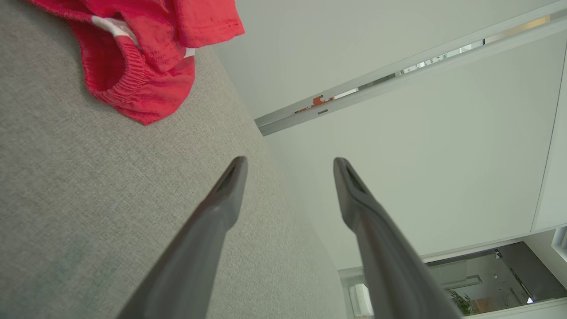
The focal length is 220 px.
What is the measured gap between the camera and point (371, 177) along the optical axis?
2.793 feet

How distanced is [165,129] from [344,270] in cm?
127.4

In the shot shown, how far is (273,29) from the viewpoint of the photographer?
61.0cm

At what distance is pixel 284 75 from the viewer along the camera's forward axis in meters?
0.678

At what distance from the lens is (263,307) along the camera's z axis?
0.881 ft

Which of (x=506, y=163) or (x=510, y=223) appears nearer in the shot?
(x=506, y=163)

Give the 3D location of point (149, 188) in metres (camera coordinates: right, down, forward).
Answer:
(-0.111, 0.029, 0.177)

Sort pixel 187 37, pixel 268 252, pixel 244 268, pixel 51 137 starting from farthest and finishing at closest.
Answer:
1. pixel 268 252
2. pixel 244 268
3. pixel 187 37
4. pixel 51 137

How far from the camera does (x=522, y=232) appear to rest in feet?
3.037

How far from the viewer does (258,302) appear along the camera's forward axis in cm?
26.3

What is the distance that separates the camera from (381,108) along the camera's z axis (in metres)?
0.708

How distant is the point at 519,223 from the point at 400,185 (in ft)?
1.990

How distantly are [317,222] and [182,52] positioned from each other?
3.147ft

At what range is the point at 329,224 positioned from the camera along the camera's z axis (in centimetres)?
101.7

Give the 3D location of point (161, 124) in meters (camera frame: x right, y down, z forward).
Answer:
(-0.117, -0.028, 0.206)

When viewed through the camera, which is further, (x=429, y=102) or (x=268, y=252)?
(x=429, y=102)

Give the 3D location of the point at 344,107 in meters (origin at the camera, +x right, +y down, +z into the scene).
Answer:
(0.205, -0.151, 0.718)

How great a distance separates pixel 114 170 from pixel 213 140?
12.7 cm

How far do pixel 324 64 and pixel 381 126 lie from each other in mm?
288

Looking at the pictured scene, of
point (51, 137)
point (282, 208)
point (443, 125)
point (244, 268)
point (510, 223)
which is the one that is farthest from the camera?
point (510, 223)

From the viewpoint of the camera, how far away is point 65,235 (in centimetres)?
12.2

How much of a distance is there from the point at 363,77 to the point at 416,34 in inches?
6.81
